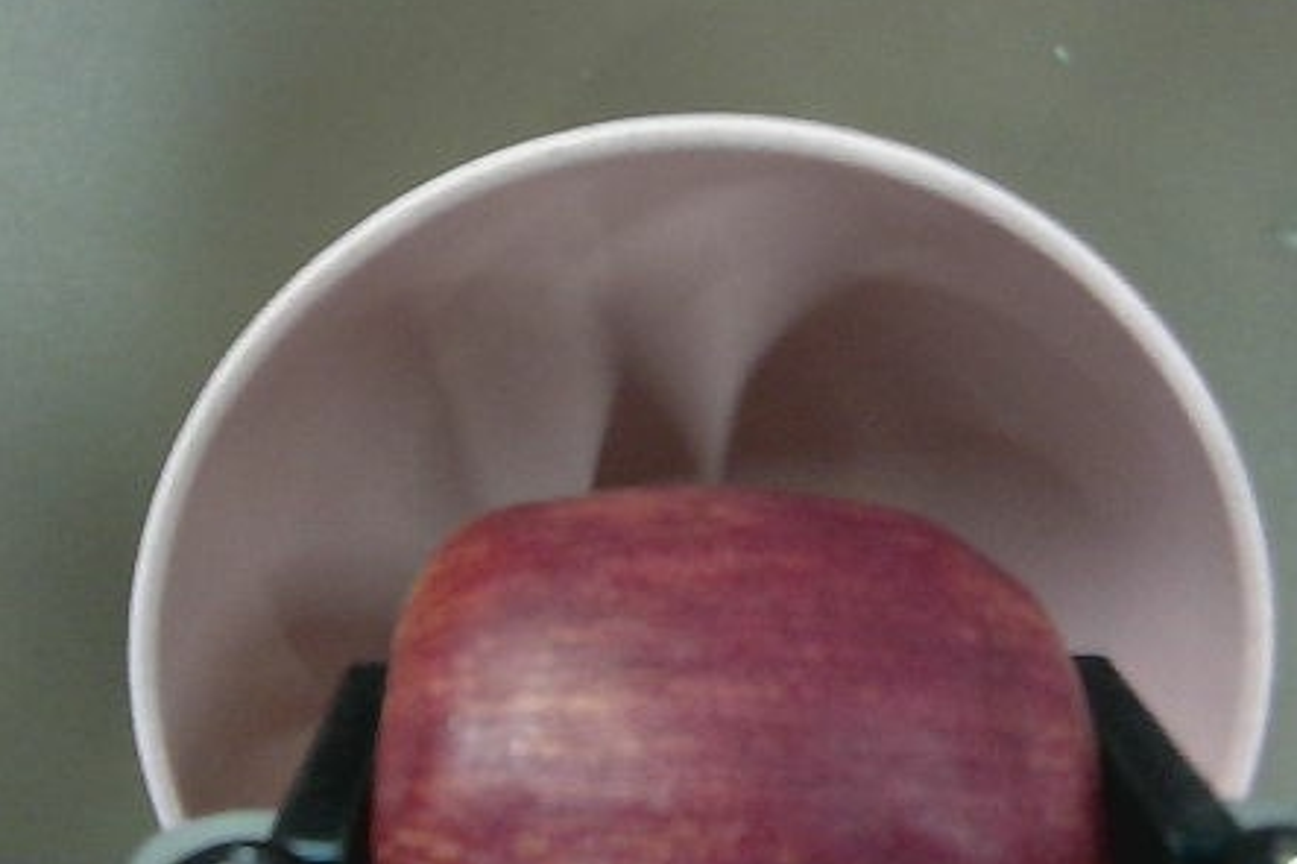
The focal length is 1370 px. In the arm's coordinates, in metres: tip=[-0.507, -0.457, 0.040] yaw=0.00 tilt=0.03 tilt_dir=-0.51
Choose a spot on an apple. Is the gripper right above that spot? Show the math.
Apple: at (736, 713)
Spot straight below the gripper: (722, 731)
Error right in the image: about -0.001 m
Error up in the image: about 0.019 m
Image right, in the arm's axes = (cos(yaw), sin(yaw)) = (cos(0.00), sin(0.00)) = (1.000, 0.000)
Image up, in the arm's axes = (-sin(yaw), cos(yaw)) = (0.000, 1.000)
Move = error right * image right + error up * image up = -0.001 * (1.000, 0.000) + 0.019 * (0.000, 1.000) = (-0.001, 0.019) m
Goal = tip + move = (-0.507, -0.457) + (-0.001, 0.019) = (-0.508, -0.438) m
Distance to move = sqrt((-0.001)^2 + 0.019^2) = 0.019 m
Lined up (within 0.02 m)? 0.019 < 0.02, so yes
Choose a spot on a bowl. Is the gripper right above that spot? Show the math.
Bowl: at (543, 332)
Spot straight below the gripper: (722, 731)
Error right in the image: about -0.022 m
Error up in the image: about 0.041 m
Image right, in the arm's axes = (cos(yaw), sin(yaw)) = (cos(0.00), sin(0.00)) = (1.000, 0.000)
Image up, in the arm's axes = (-sin(yaw), cos(yaw)) = (0.000, 1.000)
Move = error right * image right + error up * image up = -0.022 * (1.000, 0.000) + 0.041 * (0.000, 1.000) = (-0.022, 0.041) m
Goal = tip + move = (-0.507, -0.457) + (-0.022, 0.041) = (-0.529, -0.416) m
Distance to move = sqrt((-0.022)^2 + 0.041^2) = 0.047 m
Lined up (within 0.02 m)? 0.047 >= 0.02, so no
